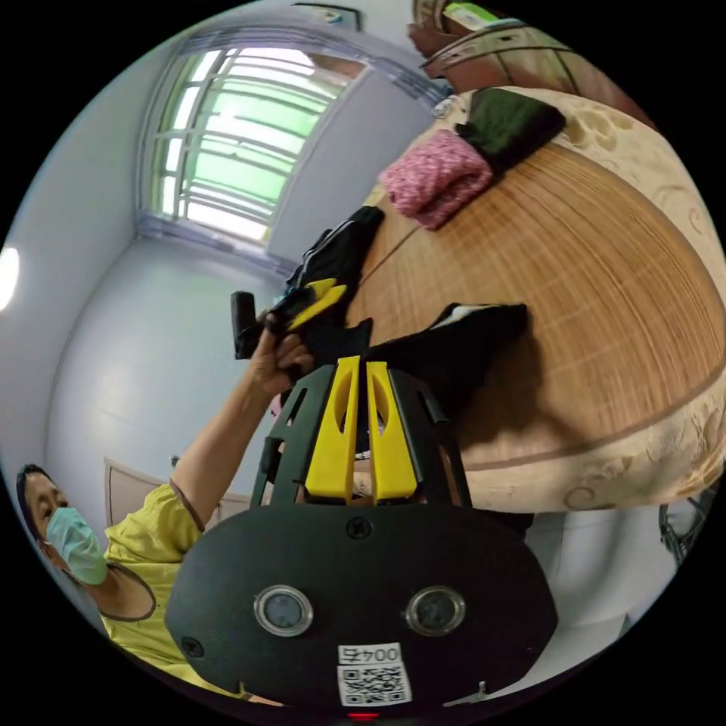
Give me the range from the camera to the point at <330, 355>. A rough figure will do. 96 cm.
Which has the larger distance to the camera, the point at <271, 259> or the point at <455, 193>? The point at <271, 259>.
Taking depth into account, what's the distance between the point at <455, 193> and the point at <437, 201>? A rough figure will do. 6 cm.
